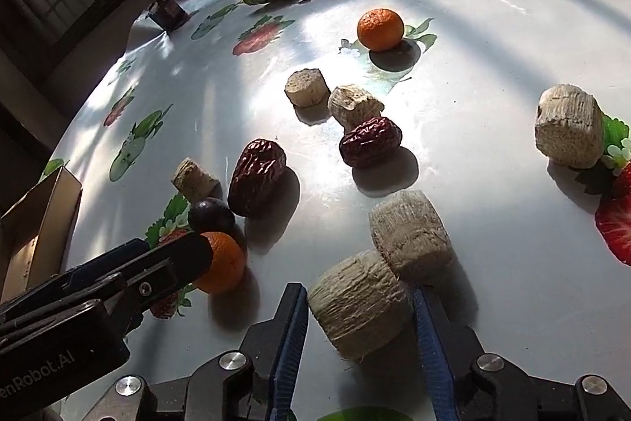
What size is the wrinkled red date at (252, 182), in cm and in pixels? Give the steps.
Actual size ≈ 4.3 cm
Endpoints: (237, 213), (273, 142)
Size in the image = sqrt((273 - 237)^2 + (213 - 142)^2) = 80 px
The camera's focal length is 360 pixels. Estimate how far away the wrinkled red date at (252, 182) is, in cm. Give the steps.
Depth = focal length * actual size / size in the image = 360 * 4.3 / 80 = 19.4 cm
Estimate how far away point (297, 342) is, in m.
0.097
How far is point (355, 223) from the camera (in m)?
0.165
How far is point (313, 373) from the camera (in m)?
0.132
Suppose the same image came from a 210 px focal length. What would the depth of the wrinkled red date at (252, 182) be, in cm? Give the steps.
Depth = focal length * actual size / size in the image = 210 * 4.3 / 80 = 11.3 cm
